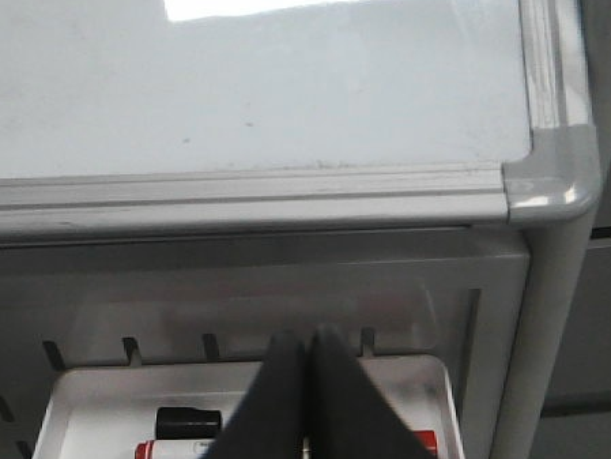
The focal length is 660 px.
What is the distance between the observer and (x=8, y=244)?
22.3cm

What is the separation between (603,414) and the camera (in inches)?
49.00

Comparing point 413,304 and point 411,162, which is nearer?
point 411,162

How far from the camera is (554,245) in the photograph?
0.911ft

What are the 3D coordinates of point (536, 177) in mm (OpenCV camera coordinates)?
(75, -17, 216)

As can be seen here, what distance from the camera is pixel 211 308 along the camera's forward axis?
12.63 inches

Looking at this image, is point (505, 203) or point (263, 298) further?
point (263, 298)

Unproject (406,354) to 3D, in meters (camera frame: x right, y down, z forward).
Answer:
(0.052, 0.065, 0.348)

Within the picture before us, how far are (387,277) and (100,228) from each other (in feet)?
0.434

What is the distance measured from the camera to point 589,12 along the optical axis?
0.717 ft

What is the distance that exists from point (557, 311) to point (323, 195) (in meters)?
0.146

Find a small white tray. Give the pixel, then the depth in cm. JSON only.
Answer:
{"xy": [75, 412], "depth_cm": 34.4}

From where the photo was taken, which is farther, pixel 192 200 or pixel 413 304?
pixel 413 304

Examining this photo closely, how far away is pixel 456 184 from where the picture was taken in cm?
21.7

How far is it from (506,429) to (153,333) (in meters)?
0.195

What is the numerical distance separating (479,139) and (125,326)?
0.197m

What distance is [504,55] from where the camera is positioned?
22.4cm

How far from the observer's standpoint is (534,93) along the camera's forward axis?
0.221 m
